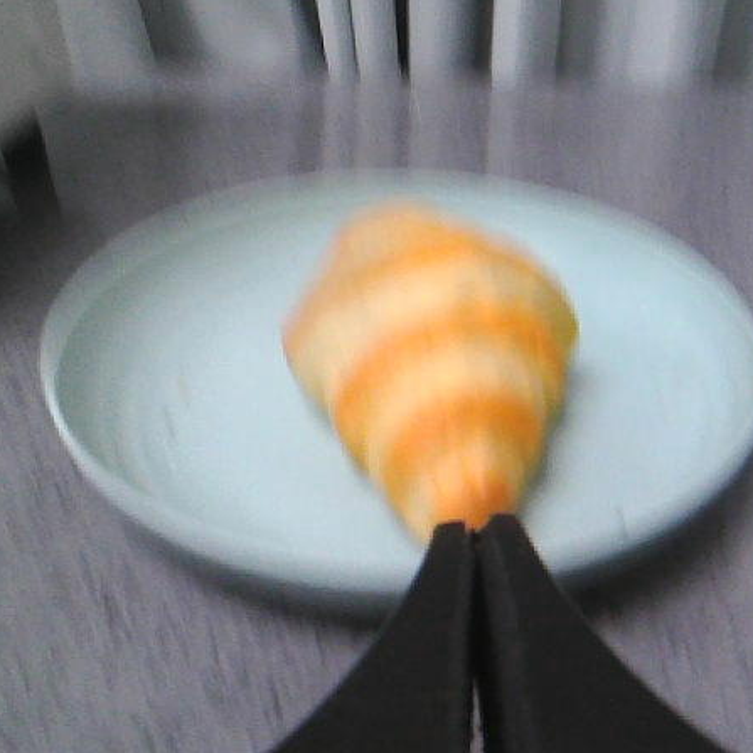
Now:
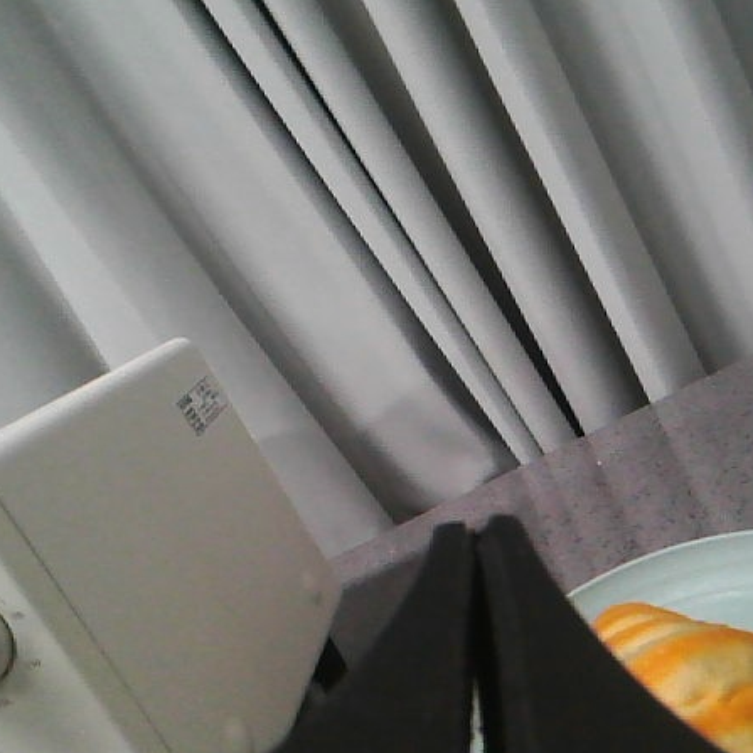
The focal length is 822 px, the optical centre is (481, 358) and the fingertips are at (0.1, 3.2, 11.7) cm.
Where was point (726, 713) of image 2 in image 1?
[494, 316]
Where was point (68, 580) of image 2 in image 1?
out of view
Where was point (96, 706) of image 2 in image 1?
out of view
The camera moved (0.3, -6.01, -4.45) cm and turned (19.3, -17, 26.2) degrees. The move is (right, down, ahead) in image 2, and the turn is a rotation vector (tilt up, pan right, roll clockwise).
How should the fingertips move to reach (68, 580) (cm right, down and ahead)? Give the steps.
Same point in image 1: out of view, so can't triangulate
Estimated depth: about 28.8 cm
Right of the camera: about -14.3 cm
Down from the camera: about 7.7 cm
From the fingertips = (right, down, depth) - fingertips = (-14.3, 7.7, 28.8) - (0.1, 3.2, 11.7) = (-14.4, 4.5, 17.1) cm
Between the fingers? no
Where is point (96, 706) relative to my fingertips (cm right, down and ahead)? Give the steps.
Same point in image 1: out of view, so can't triangulate
Estimated depth: about 28.3 cm
Right of the camera: about -13.1 cm
Down from the camera: about 11.9 cm
From the fingertips = (right, down, depth) - fingertips = (-13.1, 11.9, 28.3) - (0.1, 3.2, 11.7) = (-13.2, 8.7, 16.6) cm
Between the fingers? no
